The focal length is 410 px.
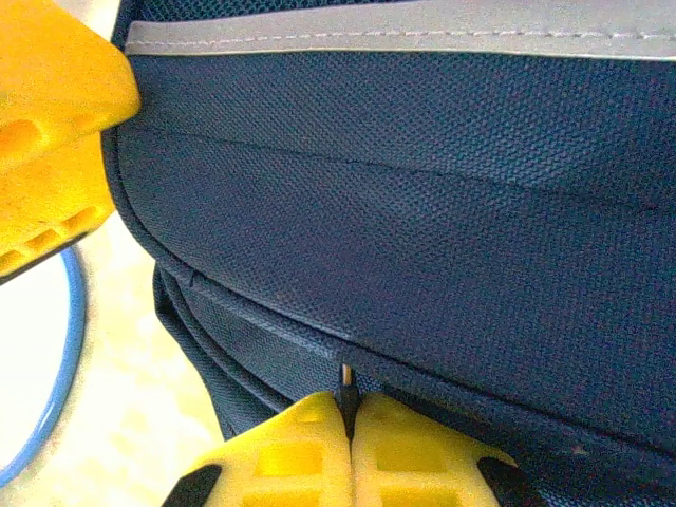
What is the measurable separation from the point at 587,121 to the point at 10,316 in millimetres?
323

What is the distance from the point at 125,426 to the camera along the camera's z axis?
218 mm

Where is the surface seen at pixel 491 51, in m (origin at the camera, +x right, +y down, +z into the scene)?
(0.024, -0.032, 0.065)

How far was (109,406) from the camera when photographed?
224mm

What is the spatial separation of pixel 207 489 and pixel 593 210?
0.07 m

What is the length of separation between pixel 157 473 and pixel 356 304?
0.19m

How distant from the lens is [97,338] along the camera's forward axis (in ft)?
0.77

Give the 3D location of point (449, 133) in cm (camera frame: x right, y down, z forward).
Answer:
(1.8, -2.0, 6.9)

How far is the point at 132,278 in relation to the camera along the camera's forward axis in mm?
232

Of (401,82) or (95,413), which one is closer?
(401,82)

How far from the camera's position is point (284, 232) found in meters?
0.09

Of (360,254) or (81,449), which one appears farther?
(81,449)

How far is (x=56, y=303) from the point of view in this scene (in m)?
0.25

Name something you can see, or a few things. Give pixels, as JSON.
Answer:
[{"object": "backpack", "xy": [423, 210]}]

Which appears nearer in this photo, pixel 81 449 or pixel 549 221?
pixel 549 221

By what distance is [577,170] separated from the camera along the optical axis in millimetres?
62

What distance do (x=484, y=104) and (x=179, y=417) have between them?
207 mm

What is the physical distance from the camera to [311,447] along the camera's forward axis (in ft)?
0.23
